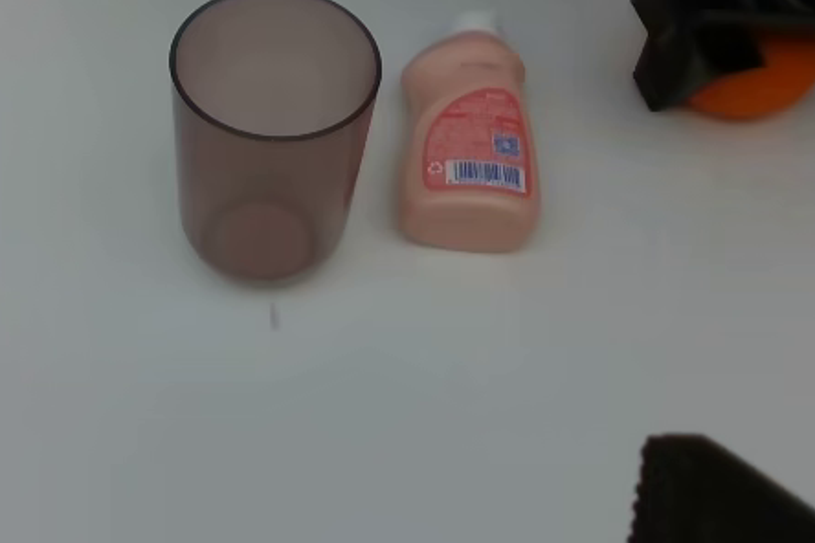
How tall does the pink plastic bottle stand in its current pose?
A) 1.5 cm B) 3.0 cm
B
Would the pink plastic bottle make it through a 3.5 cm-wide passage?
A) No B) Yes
A
